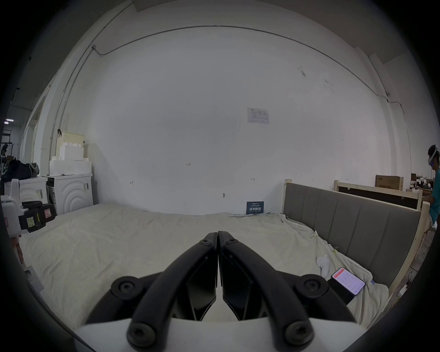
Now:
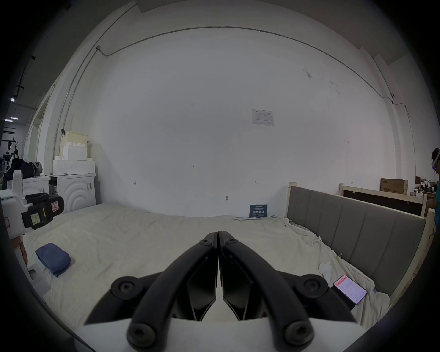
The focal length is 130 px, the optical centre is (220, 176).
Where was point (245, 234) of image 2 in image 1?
[242, 230]
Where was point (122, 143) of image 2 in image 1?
[118, 142]
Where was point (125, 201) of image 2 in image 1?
[122, 201]
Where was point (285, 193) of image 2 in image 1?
[281, 190]
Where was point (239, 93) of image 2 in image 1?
[235, 92]
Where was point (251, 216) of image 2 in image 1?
[248, 213]
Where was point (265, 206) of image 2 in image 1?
[262, 203]
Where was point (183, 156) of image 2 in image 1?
[180, 154]
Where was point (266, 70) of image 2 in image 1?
[262, 69]
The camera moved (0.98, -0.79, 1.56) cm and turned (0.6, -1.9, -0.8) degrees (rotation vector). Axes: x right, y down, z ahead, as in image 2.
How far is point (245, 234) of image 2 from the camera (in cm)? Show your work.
In image 1: (242, 230)
Lens distortion: too large to triangulate
Estimated depth ≈ 79.1 cm
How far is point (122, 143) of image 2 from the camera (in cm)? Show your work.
In image 1: (118, 142)
Lens distortion: too large to triangulate
Estimated depth ≈ 118.5 cm
